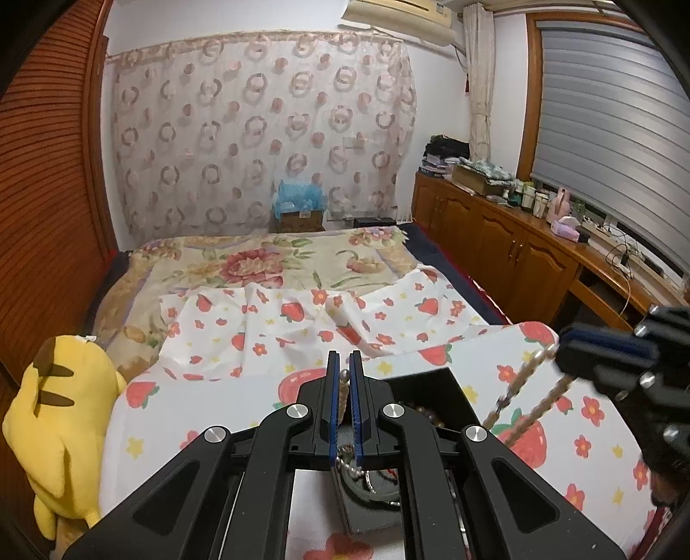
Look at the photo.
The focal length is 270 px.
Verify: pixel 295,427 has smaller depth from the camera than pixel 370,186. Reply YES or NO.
YES
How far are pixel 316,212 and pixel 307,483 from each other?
about 1.770 m
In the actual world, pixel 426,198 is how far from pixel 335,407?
about 2.197 m
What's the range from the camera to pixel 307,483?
about 0.191 m
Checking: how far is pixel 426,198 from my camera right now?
about 2.010 m
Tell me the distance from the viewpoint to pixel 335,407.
about 0.082 m
